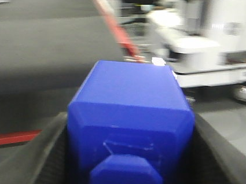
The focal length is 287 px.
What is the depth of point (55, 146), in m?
0.088
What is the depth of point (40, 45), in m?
1.034
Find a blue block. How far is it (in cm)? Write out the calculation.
Position in the image: (127, 100)
Endpoints: (68, 134), (191, 138)
Span in pixels = √((191 − 68)² + (138 − 134)²) = 123 px
Actual span ≈ 4.2 cm
Depth = focal length × actual span ÷ span in pixels = 287 × 4.2 ÷ 123 = 9.8 cm
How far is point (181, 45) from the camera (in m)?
1.902
